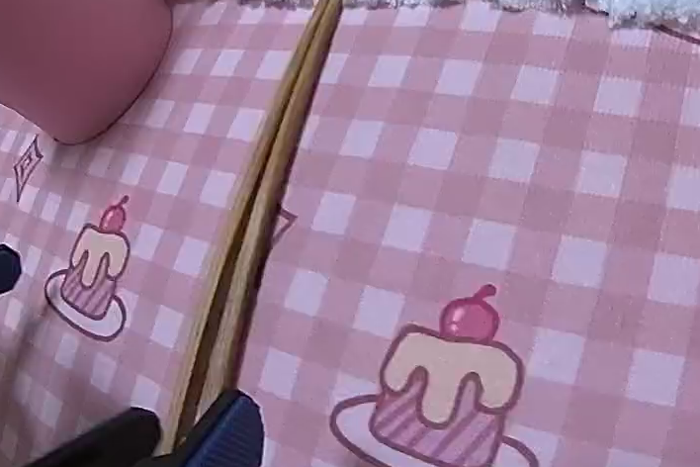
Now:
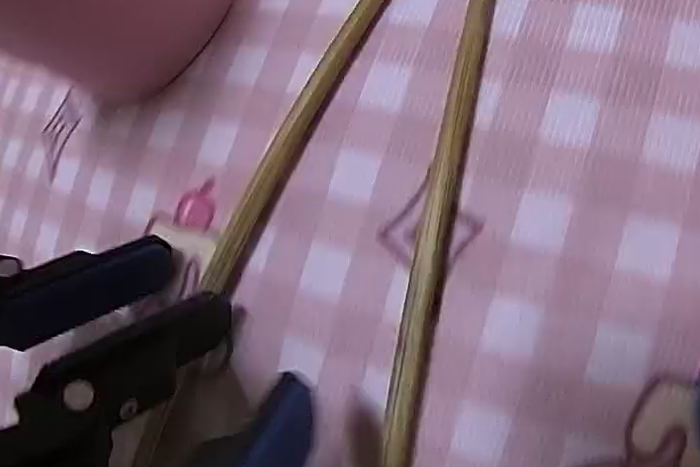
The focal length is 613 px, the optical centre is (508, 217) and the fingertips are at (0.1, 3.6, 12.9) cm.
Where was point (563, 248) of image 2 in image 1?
[345, 232]
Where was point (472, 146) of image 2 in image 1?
[295, 162]
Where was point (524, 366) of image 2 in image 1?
[311, 321]
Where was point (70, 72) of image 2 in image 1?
[36, 119]
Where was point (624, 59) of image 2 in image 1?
[406, 92]
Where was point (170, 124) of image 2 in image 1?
[104, 158]
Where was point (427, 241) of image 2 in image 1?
[253, 230]
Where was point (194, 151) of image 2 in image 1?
[117, 177]
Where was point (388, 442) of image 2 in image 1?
[204, 378]
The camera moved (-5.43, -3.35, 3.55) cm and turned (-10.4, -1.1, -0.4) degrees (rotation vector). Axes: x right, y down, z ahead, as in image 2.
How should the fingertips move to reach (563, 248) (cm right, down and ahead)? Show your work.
Same point in image 1: (345, 232)
Lens distortion: small
Corrected for the turn = (345, 232) rotated by (10.4, 1.1, 0.4) degrees = (356, 119)
Disparity in x = 356 - 563 = -207 px
Pixels from centre = 356 - 508 = -152 px
Depth = (focal length * move right - pixels from centre * move ahead) / disparity = (613 * (-5.43) - (-152) * 3.55) / (-207) = (-3328.59 - (-539.6)) / (-207) = -2788.99 / (-207) = 13.5 cm
Right of the camera = (x - centre x) * depth / focal length = (563 - 508) * 13.5 / 613 = 1.2 cm
Down from the camera = (y - centre y) * depth / focal length = (248 - 217) * 13.5 / 613 = 0.7 cm
From the fingertips = (right, down, depth) - fingertips = (1.2, 0.7, 13.5) - (0.1, 3.6, 12.9) = (1.1, -2.9, 0.6) cm
Is that point where the fingertips would close? no
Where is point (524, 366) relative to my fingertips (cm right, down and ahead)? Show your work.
Same point in image 1: (311, 321)
Lens distortion: small
Corrected for the turn = (311, 321) rotated by (10.4, 1.1, 0.4) degrees = (326, 207)
Disparity in x = 326 - 524 = -198 px
Pixels from centre = 326 - 508 = -182 px
Depth = (focal length * move right - pixels from centre * move ahead) / disparity = (613 * (-5.43) - (-182) * 3.55) / (-198) = (-3328.59 - (-646.1)) / (-198) = -2682.49 / (-198) = 13.5 cm
Right of the camera = (x - centre x) * depth / focal length = (524 - 508) * 13.5 / 613 = 0.4 cm
Down from the camera = (y - centre y) * depth / focal length = (366 - 217) * 13.5 / 613 = 3.3 cm
From the fingertips = (right, down, depth) - fingertips = (0.4, 3.3, 13.5) - (0.1, 3.6, 12.9) = (0.3, -0.3, 0.6) cm
Is that point where the fingertips would close? maybe
